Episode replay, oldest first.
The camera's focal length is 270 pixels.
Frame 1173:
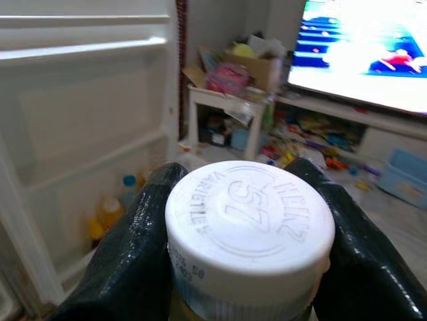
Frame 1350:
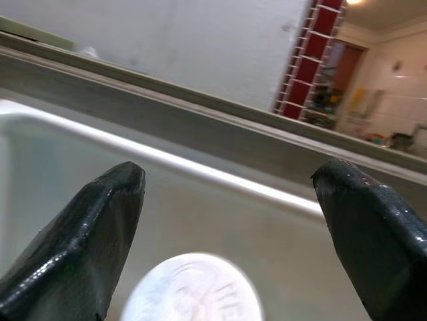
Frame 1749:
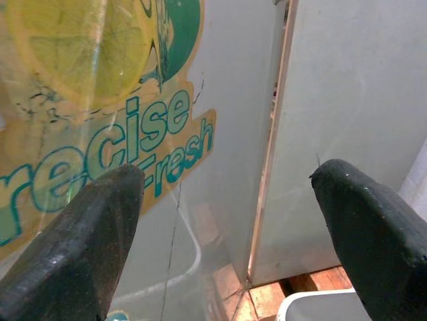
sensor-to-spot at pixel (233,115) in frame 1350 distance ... 7.0 inches
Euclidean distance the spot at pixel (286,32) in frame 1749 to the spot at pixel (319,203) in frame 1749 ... 14.6 inches
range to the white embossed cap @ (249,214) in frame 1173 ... 2.4 inches
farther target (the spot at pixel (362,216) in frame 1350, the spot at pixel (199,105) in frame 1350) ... the spot at pixel (199,105) in frame 1350
